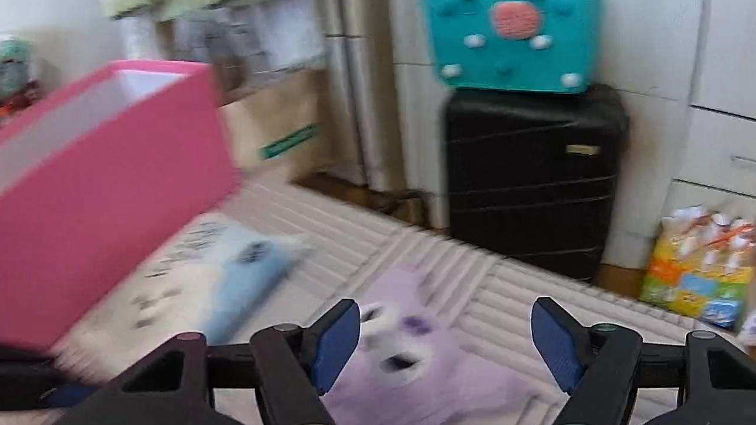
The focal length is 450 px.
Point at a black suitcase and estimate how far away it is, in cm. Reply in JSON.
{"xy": [533, 163], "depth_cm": 80.2}
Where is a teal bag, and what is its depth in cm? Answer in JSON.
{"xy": [504, 29], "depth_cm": 71.1}
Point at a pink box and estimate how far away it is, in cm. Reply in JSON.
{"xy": [105, 168], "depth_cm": 22.8}
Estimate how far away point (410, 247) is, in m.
0.285
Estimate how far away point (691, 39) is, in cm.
74.5
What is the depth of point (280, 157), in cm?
116.4
